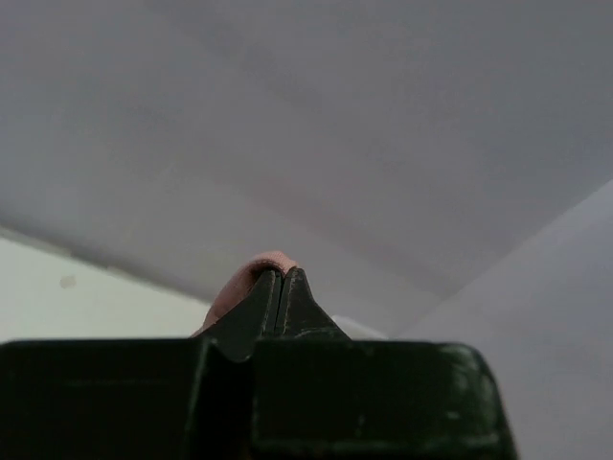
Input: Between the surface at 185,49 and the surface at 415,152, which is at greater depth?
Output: surface at 415,152
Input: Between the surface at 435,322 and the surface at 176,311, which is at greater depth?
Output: surface at 435,322
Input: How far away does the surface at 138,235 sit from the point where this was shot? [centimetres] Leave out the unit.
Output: 78.0
